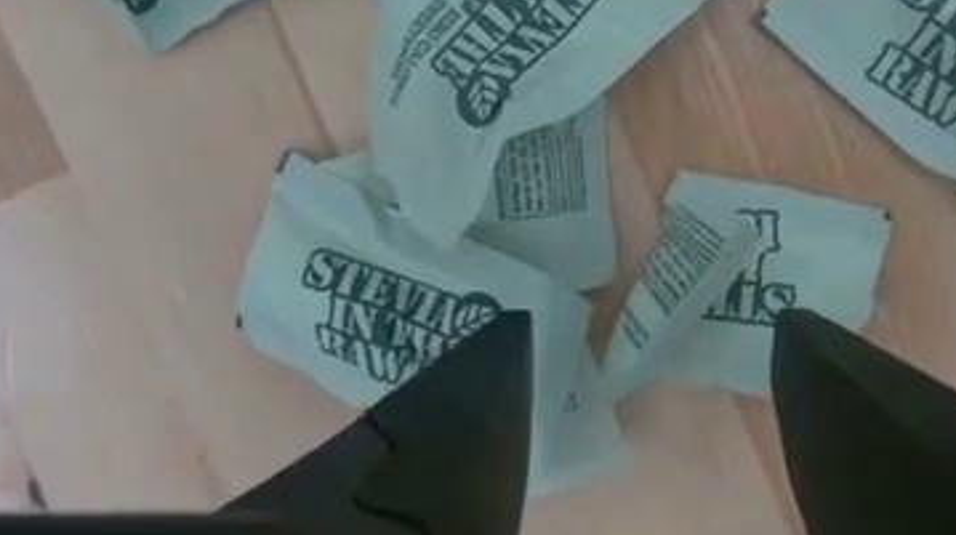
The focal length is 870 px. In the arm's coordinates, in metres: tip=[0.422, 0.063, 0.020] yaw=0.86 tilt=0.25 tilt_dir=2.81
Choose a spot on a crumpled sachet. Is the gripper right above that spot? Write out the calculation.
Crumpled sachet: at (754, 275)
Where the gripper would land: (656, 289)
Gap right in the picture ~ 0.015 m
Gap up in the picture ~ 0.002 m
Picture right, in the arm's axes = (cos(yaw), sin(yaw)) = (cos(0.86), sin(0.86)) = (0.652, 0.758)
Picture up, in the arm's axes = (-sin(yaw), cos(yaw)) = (-0.758, 0.652)
Move = gap right * picture right + gap up * picture up = 0.015 * (0.652, 0.758) + 0.002 * (-0.758, 0.652) = (0.008, 0.013) m
Goal = tip + move = (0.422, 0.063) + (0.008, 0.013) = (0.430, 0.076) m
Distance to move = sqrt(0.008**2 + 0.013**2) = 0.015 m
Lined up (within 0.02 m)? 0.015 < 0.02, so yes
